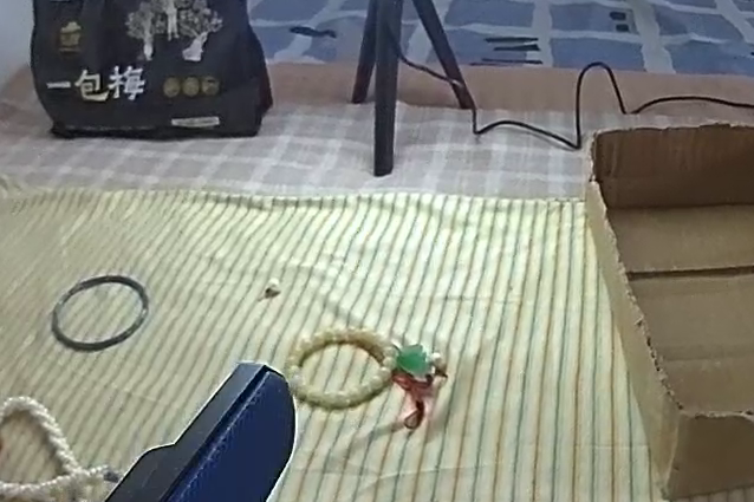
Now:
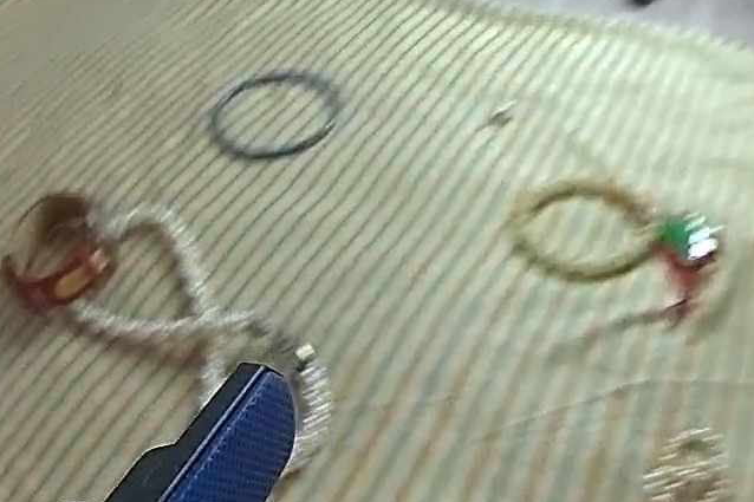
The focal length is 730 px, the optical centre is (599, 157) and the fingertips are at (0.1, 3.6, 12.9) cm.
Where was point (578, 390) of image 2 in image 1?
[345, 489]
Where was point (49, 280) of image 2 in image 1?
out of view
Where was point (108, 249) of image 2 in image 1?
out of view
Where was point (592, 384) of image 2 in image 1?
[355, 483]
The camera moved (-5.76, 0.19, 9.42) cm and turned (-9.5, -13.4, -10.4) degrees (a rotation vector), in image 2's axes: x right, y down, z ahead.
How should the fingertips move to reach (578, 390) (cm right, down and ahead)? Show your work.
Match in image 1: (345, 489)
Lens distortion: too large to triangulate
Depth by eye: about 25.2 cm
Right of the camera: about -0.8 cm
Down from the camera: about 8.4 cm
From the fingertips = (right, down, depth) - fingertips = (-0.8, 8.4, 25.2) - (0.1, 3.6, 12.9) = (-0.9, 4.8, 12.3) cm
Would closing now pinch that exact spot? no
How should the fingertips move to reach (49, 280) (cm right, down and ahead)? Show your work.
Match in image 1: out of view, so can't triangulate
Depth by eye: about 23.4 cm
Right of the camera: about -22.7 cm
Down from the camera: about 5.1 cm
From the fingertips = (right, down, depth) - fingertips = (-22.7, 5.1, 23.4) - (0.1, 3.6, 12.9) = (-22.8, 1.5, 10.5) cm
Would closing now pinch that exact spot? no
